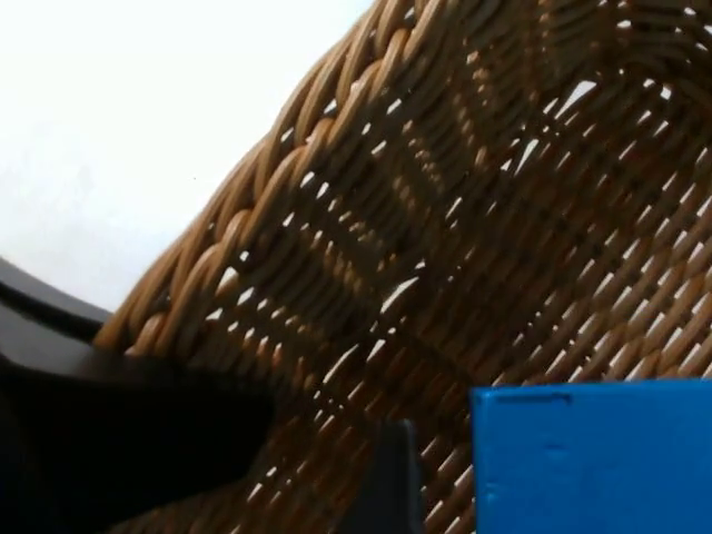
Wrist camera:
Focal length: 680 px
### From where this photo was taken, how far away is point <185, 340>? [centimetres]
I'd say 12.8 centimetres.

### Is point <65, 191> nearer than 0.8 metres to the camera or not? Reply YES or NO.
YES.

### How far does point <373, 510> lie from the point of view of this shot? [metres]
That's 0.087 metres.

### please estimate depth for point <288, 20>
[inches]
It's 15.6 inches away.

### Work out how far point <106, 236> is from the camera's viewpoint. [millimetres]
The depth is 369 millimetres.

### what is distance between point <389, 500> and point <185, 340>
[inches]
I get 2.2 inches.

